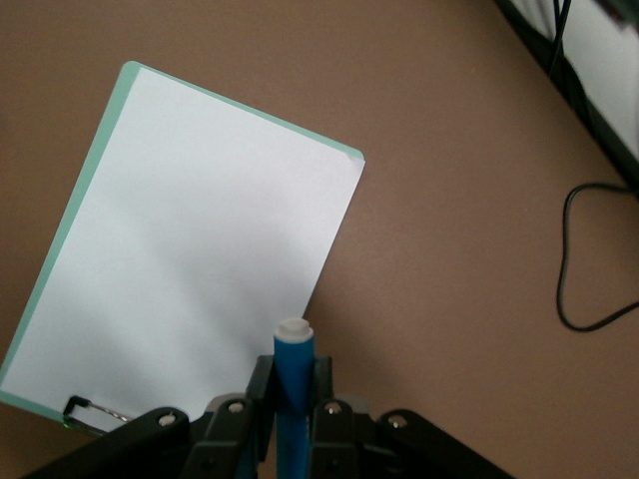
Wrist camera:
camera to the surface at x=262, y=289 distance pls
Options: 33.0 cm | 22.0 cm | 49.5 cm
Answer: 33.0 cm
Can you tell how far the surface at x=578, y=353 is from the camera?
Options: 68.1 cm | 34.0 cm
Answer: 34.0 cm
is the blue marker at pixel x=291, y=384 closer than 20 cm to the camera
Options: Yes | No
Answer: Yes
